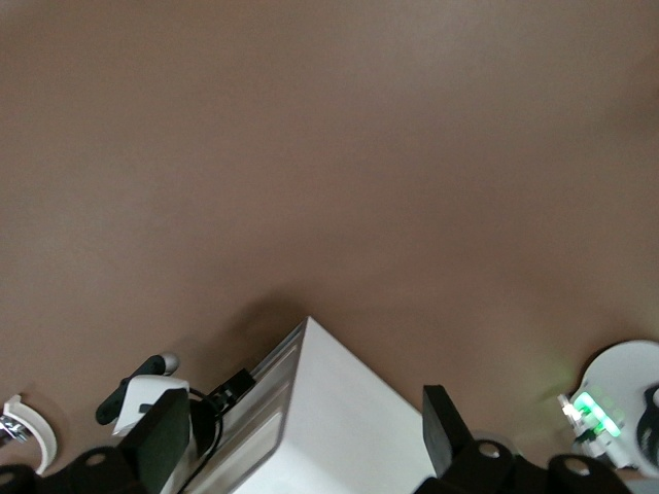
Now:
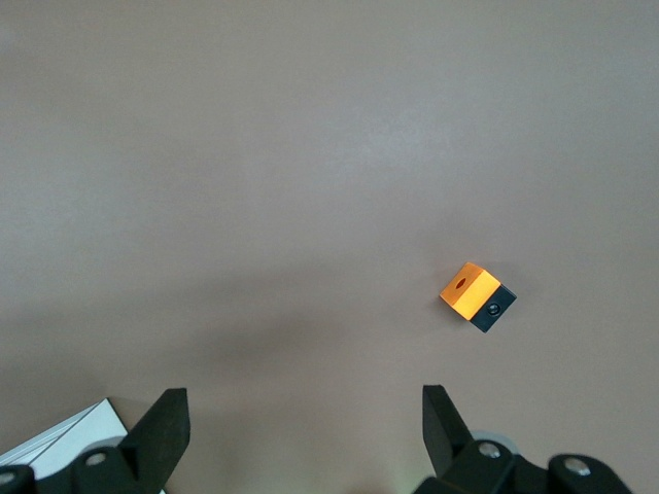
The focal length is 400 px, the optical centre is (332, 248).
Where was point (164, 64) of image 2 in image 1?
out of view
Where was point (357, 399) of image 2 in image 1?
[589, 231]
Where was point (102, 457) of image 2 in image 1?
on the gripper
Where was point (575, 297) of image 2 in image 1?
out of view
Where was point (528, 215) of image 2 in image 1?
out of view
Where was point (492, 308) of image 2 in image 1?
out of view
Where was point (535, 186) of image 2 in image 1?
out of view
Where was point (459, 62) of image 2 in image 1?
out of view
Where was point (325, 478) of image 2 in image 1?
[567, 329]
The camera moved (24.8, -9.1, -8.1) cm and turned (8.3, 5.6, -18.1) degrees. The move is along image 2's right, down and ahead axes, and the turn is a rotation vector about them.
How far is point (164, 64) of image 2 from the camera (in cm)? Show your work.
In image 1: out of view, so can't triangulate
Depth ≈ 60.5 cm
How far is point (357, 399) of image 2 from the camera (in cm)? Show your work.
In image 1: (589, 231)
Lens distortion: small
Corrected for the turn = (589, 231) rotated by (-8.3, -5.6, 18.1) degrees = (525, 360)
Parallax in x = 525 - 357 = 168 px
Pixels from centre = 525 - 332 = 193 px
Depth = (focal length · move right - pixels from centre · move ahead) / parallax = (400 · 24.8 - 193 · (-8.1)) / 168 = (9920 - (-1563.3)) / 168 = 11483.3 / 168 = 68.4 cm
